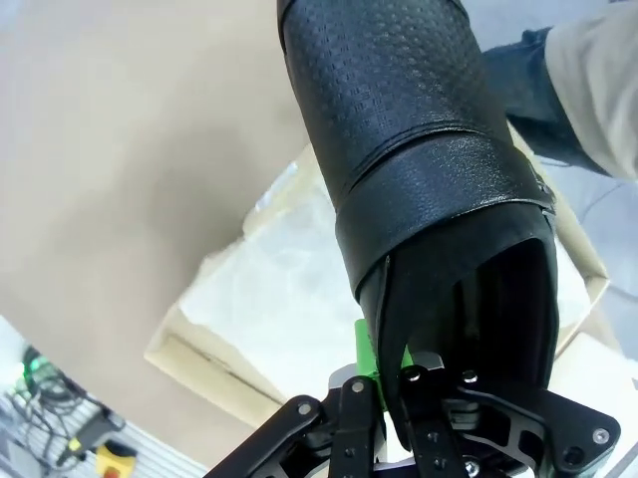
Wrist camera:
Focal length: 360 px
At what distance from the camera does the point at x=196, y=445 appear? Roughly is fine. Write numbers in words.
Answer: forty-five centimetres
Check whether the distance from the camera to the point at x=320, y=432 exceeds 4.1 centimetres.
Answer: yep
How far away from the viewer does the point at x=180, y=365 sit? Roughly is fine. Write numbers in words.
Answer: thirty-nine centimetres
